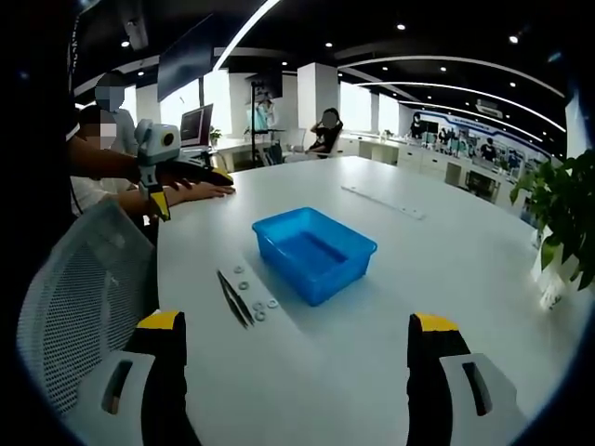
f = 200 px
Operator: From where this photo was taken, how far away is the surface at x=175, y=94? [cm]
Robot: 253.4 cm
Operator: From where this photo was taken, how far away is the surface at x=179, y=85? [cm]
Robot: 65.4 cm
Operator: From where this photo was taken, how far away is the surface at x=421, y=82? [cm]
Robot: 331.7 cm
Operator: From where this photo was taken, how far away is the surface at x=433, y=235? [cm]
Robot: 37.5 cm
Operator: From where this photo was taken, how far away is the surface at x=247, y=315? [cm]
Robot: 22.2 cm
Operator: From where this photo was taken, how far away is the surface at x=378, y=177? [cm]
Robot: 79.9 cm
